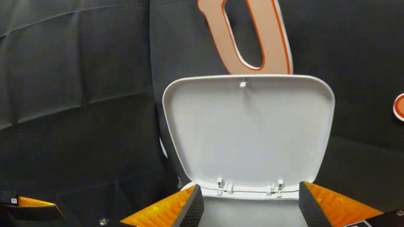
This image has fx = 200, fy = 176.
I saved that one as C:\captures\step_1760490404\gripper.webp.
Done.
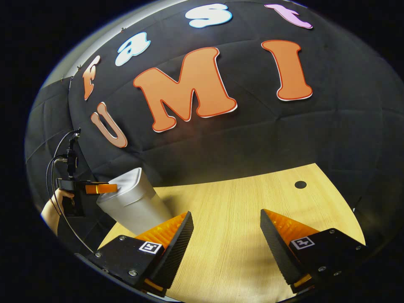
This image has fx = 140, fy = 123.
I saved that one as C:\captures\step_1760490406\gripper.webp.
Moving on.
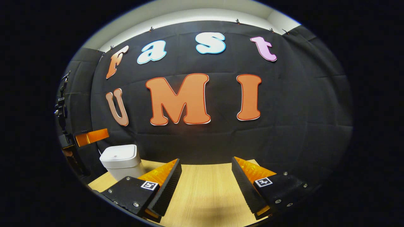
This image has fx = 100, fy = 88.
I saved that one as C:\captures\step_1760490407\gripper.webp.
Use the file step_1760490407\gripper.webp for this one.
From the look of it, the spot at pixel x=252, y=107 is 529 mm from the camera.
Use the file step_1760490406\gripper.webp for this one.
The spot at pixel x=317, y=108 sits 374 mm from the camera.
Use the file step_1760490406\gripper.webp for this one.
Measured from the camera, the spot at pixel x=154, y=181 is 757 mm away.
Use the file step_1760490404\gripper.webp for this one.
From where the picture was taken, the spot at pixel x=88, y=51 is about 548 mm away.
